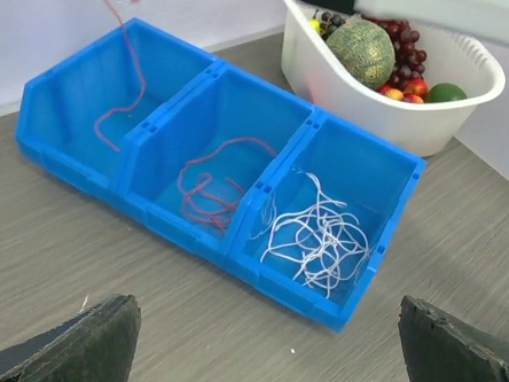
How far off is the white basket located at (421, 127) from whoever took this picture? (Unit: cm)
About 63.2 cm from the camera.

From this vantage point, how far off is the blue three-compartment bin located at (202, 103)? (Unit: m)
Its depth is about 0.588 m.

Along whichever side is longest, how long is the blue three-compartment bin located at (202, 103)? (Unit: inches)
17.6 in, roughly.

